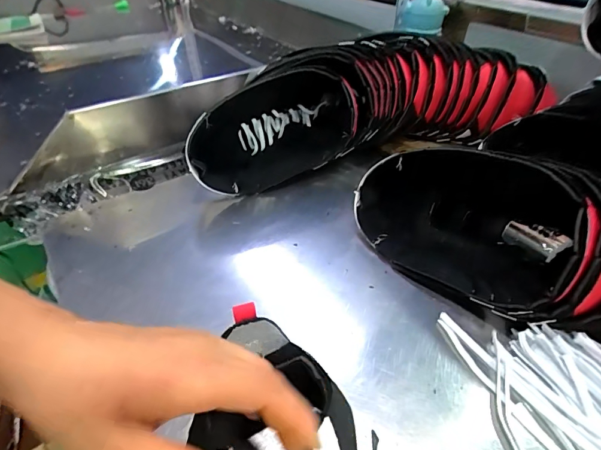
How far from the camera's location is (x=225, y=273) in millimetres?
474

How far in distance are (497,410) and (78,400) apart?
29.8cm

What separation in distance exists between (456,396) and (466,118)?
0.42m

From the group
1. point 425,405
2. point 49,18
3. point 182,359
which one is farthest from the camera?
point 49,18

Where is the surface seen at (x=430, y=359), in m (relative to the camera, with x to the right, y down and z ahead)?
(0.115, 0.120, 0.354)

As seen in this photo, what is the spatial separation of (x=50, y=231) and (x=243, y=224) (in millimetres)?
251

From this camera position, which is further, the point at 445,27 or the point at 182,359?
the point at 445,27

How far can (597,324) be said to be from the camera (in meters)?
0.33

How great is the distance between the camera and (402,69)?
560 mm

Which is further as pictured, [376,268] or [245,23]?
[245,23]

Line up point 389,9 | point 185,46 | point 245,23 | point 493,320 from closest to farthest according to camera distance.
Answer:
point 493,320, point 389,9, point 245,23, point 185,46

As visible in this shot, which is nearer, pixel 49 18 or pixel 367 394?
pixel 367 394

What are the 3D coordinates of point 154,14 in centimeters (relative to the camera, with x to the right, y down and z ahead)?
(-64.1, -92.4, 174.9)

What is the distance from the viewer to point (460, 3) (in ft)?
2.26

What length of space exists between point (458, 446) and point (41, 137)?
777 mm

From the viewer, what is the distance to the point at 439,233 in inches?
18.17

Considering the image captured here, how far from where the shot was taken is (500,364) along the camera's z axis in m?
0.34

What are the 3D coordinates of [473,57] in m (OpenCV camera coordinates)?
(0.252, -0.245, 0.583)

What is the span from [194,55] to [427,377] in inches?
85.28

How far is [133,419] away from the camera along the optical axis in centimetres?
17.5

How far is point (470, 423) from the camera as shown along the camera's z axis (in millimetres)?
308

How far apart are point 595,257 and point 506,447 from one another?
0.522ft

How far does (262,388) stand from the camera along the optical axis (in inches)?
7.34
